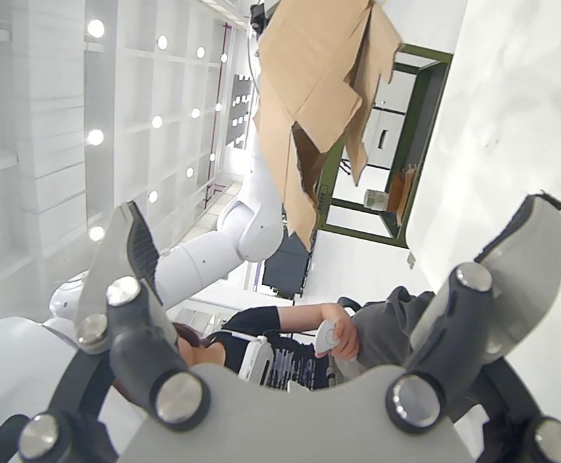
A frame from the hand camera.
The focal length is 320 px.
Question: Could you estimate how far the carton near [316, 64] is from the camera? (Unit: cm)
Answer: Around 18.3 centimeters

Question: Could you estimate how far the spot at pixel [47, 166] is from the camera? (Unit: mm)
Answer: Around 4046 millimeters

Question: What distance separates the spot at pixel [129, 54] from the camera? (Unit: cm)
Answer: Around 463.2 centimeters

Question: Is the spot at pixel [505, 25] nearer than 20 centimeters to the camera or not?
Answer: No

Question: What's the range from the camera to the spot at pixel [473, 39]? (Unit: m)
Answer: Around 0.431 meters

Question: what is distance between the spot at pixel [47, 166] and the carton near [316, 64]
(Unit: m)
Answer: Around 4.956 meters

